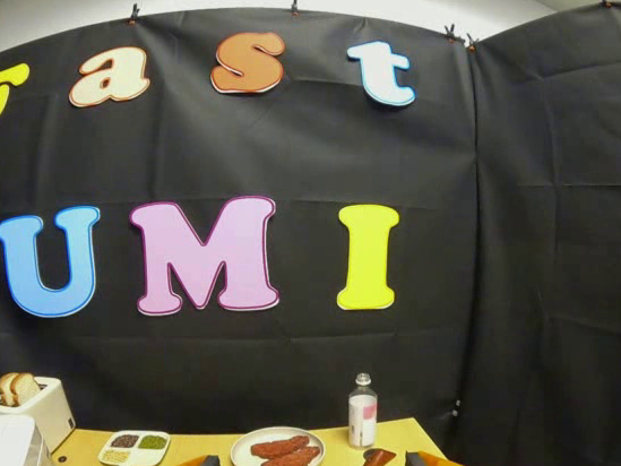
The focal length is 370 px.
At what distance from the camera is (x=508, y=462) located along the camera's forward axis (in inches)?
27.38

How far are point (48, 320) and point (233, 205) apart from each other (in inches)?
23.86

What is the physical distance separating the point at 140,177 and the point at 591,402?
1.248 m

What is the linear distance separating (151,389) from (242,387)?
247mm

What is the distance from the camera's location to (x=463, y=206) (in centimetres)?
100.9

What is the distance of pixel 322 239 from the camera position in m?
0.910

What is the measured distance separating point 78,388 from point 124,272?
0.398 meters

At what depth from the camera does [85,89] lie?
823mm

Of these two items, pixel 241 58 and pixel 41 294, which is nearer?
pixel 41 294

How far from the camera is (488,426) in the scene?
0.806 m

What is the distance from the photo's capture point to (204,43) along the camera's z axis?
0.897 m

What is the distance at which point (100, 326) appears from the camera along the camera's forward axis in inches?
31.13

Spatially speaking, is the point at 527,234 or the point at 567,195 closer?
the point at 567,195

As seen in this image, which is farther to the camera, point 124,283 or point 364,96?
point 364,96

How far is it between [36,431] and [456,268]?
1.098 meters

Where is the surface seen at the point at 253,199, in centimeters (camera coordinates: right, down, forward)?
(-13.7, -9.5, 88.8)

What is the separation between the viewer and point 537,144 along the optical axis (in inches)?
33.64

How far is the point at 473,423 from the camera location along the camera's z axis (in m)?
0.854

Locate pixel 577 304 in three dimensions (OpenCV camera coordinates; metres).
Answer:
(0.635, 0.159, 0.684)

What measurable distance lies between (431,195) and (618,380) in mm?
735

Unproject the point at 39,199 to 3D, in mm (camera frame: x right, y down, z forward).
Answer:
(-716, -141, 777)
